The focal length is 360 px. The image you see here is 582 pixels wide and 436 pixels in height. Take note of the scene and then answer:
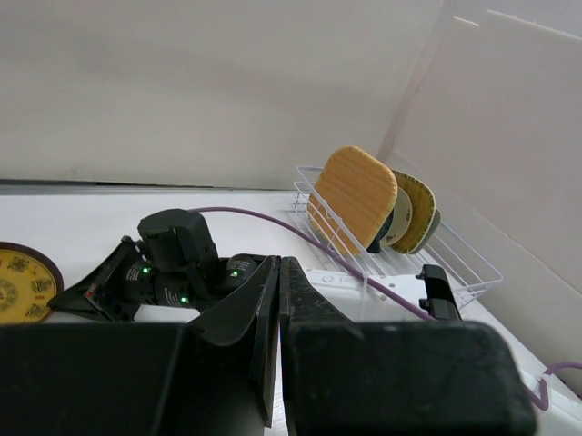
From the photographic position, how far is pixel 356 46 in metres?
0.82

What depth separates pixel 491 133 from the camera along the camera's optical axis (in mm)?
825

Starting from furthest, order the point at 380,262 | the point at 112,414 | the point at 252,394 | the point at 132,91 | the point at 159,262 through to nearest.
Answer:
the point at 380,262 > the point at 132,91 > the point at 159,262 > the point at 252,394 > the point at 112,414

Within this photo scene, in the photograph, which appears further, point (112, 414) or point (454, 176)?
point (454, 176)

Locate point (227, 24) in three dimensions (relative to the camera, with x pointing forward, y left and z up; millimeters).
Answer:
(651, 121, 368)

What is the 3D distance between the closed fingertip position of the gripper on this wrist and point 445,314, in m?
0.25

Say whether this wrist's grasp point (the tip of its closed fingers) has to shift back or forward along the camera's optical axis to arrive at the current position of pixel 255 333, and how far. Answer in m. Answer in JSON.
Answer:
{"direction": "back", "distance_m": 0.071}

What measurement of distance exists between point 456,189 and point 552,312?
0.35 metres

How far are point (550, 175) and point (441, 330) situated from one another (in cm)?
87.9

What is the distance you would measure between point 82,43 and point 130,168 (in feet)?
0.80

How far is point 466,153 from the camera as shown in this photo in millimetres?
886

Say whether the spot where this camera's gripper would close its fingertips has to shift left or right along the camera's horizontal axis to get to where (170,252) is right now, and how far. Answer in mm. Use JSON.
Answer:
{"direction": "left", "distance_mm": 131}

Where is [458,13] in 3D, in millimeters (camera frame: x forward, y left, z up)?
(902, -423, 539)

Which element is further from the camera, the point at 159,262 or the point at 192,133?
the point at 192,133

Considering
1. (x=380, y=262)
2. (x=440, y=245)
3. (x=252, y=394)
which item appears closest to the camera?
(x=252, y=394)

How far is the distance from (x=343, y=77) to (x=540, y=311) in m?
0.69

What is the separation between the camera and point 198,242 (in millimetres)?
397

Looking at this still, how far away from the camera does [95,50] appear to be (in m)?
0.57

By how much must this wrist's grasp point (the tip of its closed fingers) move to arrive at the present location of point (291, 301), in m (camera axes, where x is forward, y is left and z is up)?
(-0.056, -0.005, -0.004)

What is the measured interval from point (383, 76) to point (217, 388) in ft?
3.21

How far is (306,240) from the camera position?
2.585 ft

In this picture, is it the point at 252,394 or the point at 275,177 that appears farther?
the point at 275,177

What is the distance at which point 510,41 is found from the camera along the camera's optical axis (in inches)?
30.60

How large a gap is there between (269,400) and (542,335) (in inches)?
34.13

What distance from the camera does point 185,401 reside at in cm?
4.1

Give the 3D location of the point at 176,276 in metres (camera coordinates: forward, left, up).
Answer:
(0.420, 0.138, -0.063)

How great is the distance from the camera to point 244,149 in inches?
33.05
